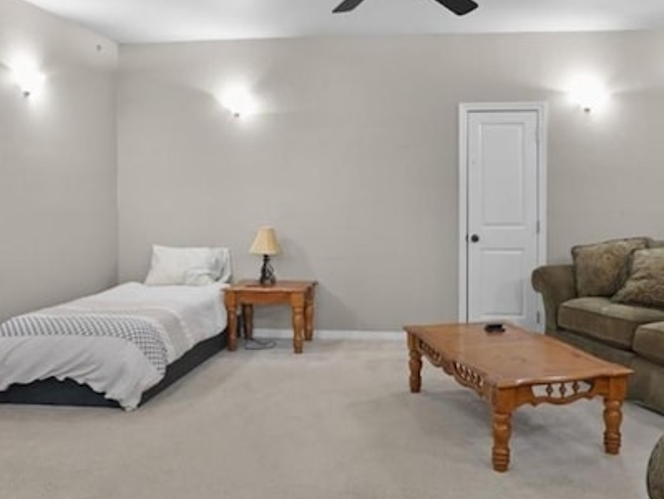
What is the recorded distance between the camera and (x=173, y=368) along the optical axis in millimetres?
4229

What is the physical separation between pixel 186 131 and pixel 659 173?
170 inches

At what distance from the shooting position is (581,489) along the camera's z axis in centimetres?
255

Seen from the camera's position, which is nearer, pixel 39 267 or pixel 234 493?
pixel 234 493

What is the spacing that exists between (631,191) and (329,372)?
3.04 metres

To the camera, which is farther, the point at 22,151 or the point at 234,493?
the point at 22,151

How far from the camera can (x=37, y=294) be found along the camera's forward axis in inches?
187

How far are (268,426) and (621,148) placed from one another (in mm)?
3768

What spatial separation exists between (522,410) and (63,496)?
2425 millimetres

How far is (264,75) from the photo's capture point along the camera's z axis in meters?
5.43

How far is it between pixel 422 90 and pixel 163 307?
2857 millimetres

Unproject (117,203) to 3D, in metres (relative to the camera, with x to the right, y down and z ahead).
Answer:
(-2.01, -0.45, 5.75)

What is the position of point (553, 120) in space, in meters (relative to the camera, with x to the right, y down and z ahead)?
(1.98, -1.15, 5.02)

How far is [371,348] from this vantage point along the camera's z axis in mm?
5072

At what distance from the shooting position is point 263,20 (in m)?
4.82

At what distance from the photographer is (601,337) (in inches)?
152

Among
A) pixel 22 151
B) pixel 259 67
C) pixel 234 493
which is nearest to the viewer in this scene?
pixel 234 493

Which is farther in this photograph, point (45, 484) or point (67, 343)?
point (67, 343)

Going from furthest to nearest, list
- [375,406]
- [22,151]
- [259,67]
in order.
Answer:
[259,67] → [22,151] → [375,406]

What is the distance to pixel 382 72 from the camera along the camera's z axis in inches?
206

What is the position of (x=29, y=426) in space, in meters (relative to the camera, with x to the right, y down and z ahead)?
(-1.67, 0.98, 3.53)

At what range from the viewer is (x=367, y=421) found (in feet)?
11.3

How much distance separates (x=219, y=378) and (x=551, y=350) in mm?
2339
